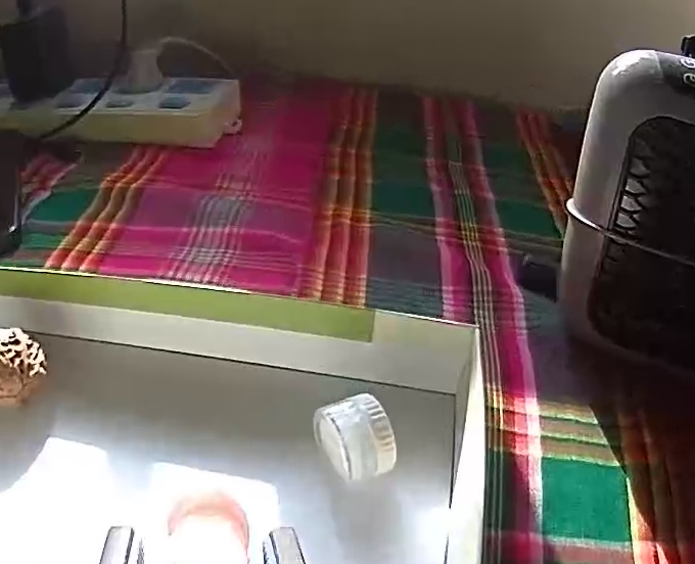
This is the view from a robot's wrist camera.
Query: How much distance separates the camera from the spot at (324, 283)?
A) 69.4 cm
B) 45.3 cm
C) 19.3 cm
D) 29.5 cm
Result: D
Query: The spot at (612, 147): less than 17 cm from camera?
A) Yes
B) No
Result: B
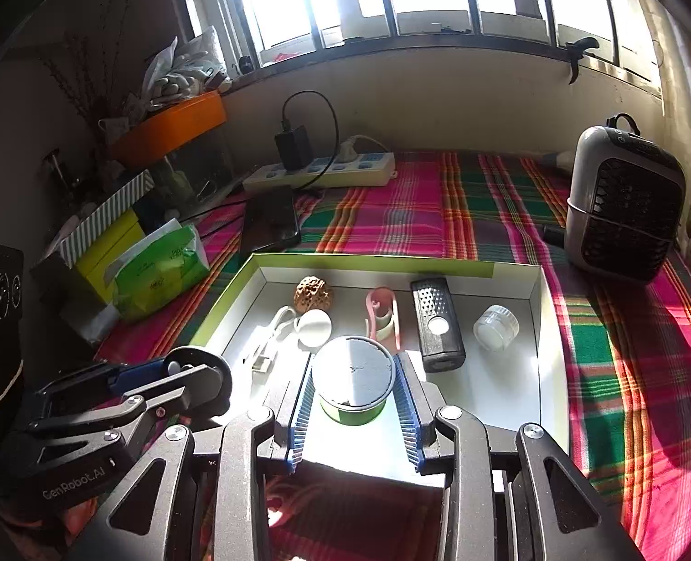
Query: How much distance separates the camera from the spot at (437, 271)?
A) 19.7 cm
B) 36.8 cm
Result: A
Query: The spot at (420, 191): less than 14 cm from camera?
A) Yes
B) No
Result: B
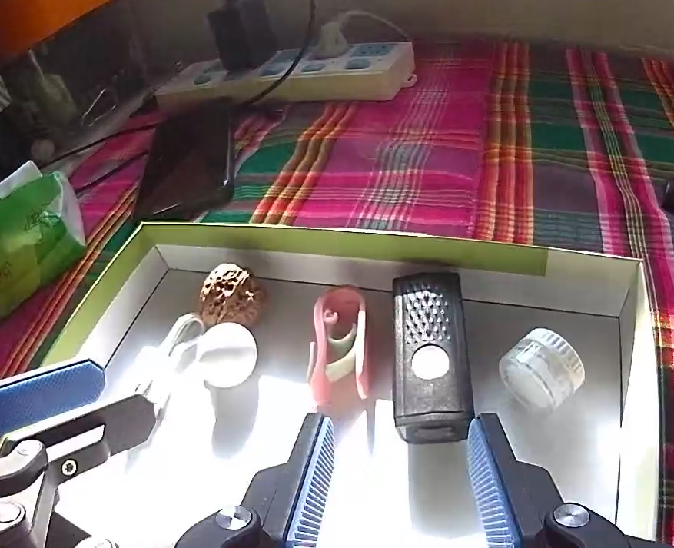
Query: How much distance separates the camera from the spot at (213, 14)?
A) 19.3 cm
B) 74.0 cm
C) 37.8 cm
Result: C
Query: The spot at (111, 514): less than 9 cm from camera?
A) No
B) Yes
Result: A
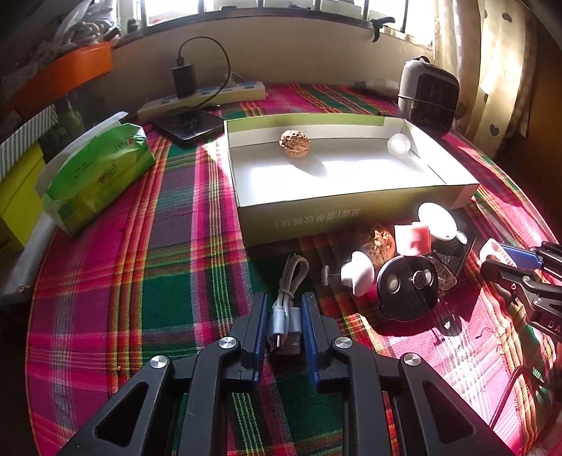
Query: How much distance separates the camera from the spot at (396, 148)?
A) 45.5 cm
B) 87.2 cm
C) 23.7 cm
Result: C
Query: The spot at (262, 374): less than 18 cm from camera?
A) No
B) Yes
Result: B
